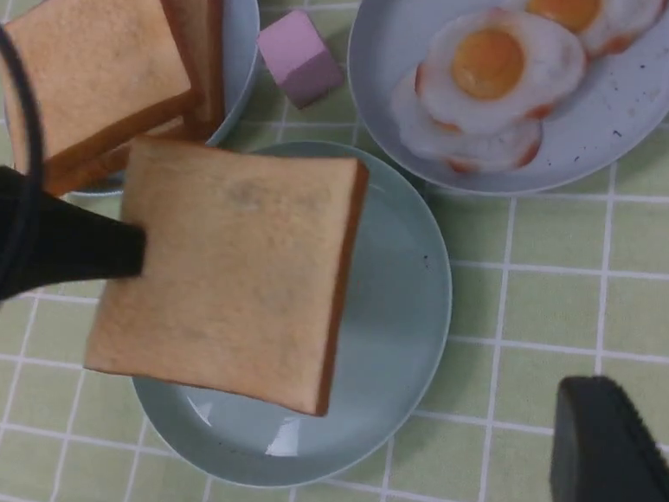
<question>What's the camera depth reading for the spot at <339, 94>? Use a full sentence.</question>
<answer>The range from the camera to the spot at <339, 94> is 0.464 m.</answer>
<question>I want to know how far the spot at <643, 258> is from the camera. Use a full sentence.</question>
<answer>Relative to the camera, the spot at <643, 258> sits at a depth of 0.375 m.</answer>
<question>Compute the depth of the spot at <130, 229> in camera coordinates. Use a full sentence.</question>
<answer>In this image, the depth of the spot at <130, 229> is roughly 0.374 m.</answer>
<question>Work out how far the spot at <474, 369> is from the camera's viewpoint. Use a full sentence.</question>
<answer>The picture puts the spot at <474, 369> at a depth of 0.388 m.</answer>
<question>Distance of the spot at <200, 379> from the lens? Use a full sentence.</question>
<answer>The camera sees the spot at <200, 379> at a depth of 0.359 m.</answer>
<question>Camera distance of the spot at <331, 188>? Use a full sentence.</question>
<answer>The spot at <331, 188> is at a depth of 0.350 m.</answer>
